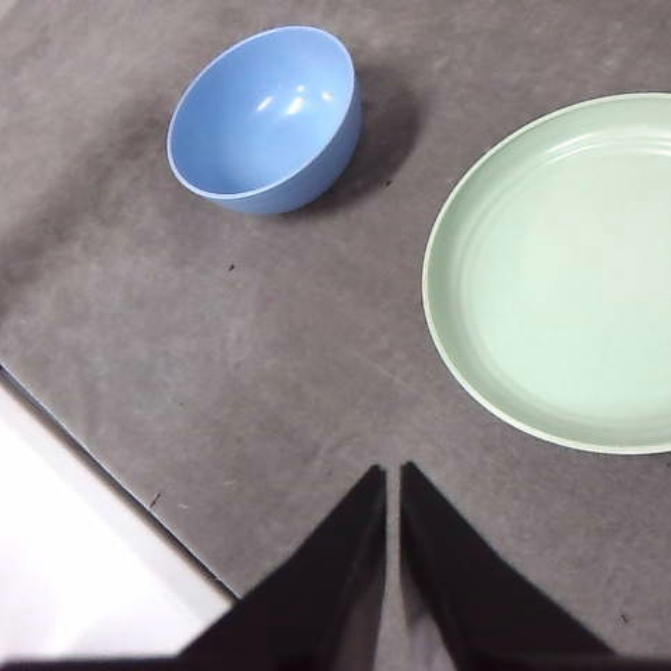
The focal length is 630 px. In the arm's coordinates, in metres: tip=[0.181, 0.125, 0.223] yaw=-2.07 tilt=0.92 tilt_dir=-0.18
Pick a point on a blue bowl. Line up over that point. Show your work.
Blue bowl: pixel (264, 125)
Spot straight below the gripper: (555, 592)
Error right in the image ≈ -0.174 m
Error up in the image ≈ 0.325 m
Image right, in the arm's axes = (cos(yaw), sin(yaw)) = (cos(-2.07), sin(-2.07)) = (-0.479, -0.878)
Image up, in the arm's axes = (-sin(yaw), cos(yaw)) = (0.878, -0.479)
Move = error right · image right + error up · image up = -0.174 · (-0.479, -0.878) + 0.325 · (0.878, -0.479) = (0.369, -0.003) m
Target = tip + move = (0.181, 0.125) + (0.369, -0.003) = (0.550, 0.122) m
Distance to move = √(0.369² + (-0.003)²) = 0.369 m
Lined up to begin with (within 0.02 m)? 0.369 ≥ 0.02, so no
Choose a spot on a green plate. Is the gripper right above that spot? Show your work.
Green plate: pixel (625, 266)
Spot straight below the gripper: (555, 592)
Error right in the image ≈ 0.055 m
Error up in the image ≈ 0.159 m
Image right, in the arm's axes = (cos(yaw), sin(yaw)) = (cos(-2.07), sin(-2.07)) = (-0.479, -0.878)
Image up, in the arm's axes = (-sin(yaw), cos(yaw)) = (0.878, -0.479)
Move = error right · image right + error up · image up = 0.055 · (-0.479, -0.878) + 0.159 · (0.878, -0.479) = (0.113, -0.124) m
Target = tip + move = (0.181, 0.125) + (0.113, -0.124) = (0.294, 0.001) m
Distance to move = √(0.113² + (-0.124)²) = 0.168 m
Lined up (within 0.02 m)? 0.168 ≥ 0.02, so no
